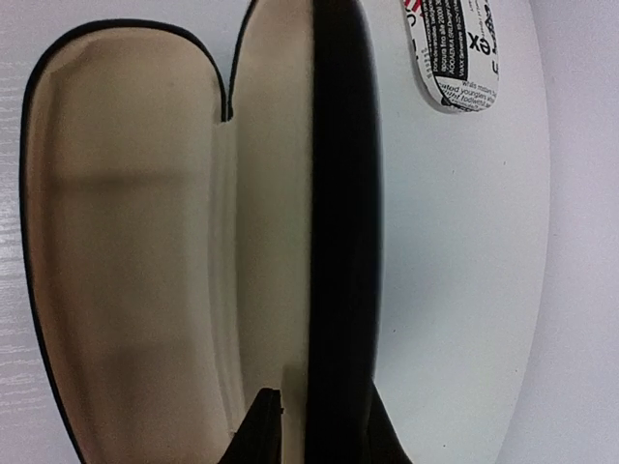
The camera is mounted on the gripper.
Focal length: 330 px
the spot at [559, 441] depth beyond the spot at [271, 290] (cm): 27
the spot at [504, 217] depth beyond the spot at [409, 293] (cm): 8
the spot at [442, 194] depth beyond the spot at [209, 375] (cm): 9
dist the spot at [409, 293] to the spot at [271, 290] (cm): 12
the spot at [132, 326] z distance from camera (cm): 10
